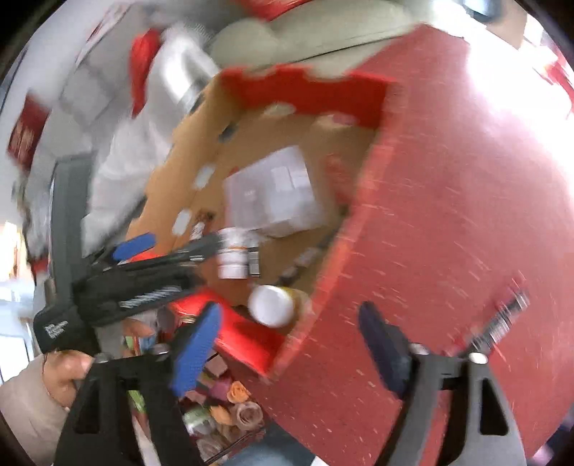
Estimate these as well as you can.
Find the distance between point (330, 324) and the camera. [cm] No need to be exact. 22
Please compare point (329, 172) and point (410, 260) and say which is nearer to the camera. point (410, 260)
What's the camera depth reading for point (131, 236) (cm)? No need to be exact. 26
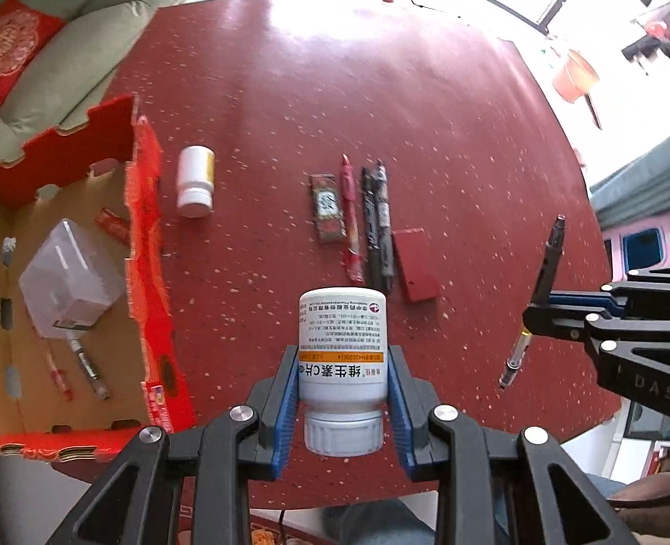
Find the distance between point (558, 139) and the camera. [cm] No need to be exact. 39
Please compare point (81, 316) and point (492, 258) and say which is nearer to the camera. point (81, 316)
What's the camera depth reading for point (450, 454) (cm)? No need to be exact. 6
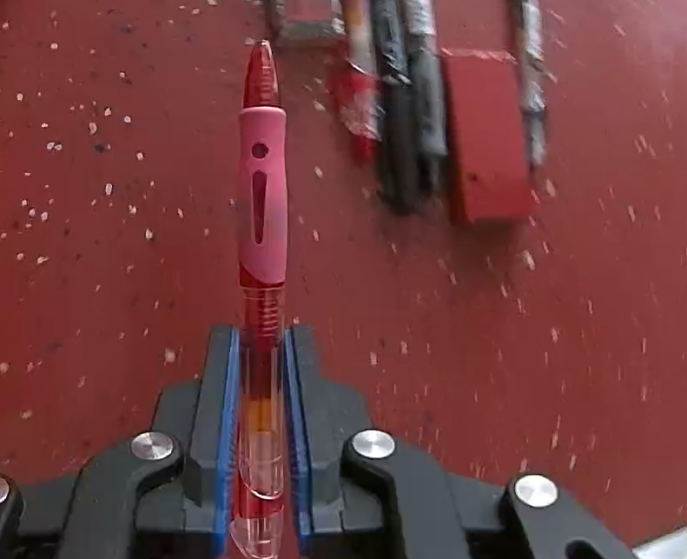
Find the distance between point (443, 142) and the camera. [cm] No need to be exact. 21
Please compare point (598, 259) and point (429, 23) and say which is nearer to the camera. point (429, 23)
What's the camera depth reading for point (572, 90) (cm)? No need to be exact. 23
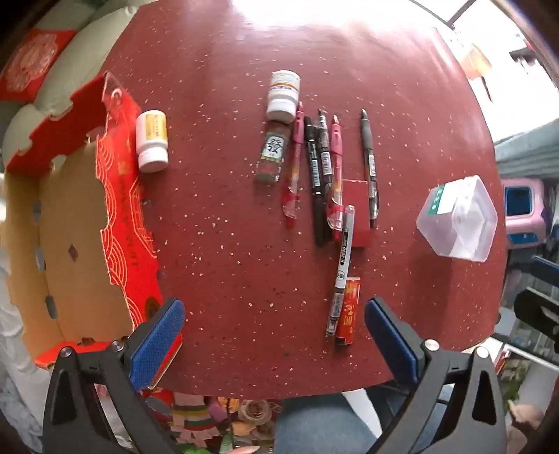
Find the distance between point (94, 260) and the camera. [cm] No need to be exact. 11
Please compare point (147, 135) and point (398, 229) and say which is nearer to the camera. point (147, 135)
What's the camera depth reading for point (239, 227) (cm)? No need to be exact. 21
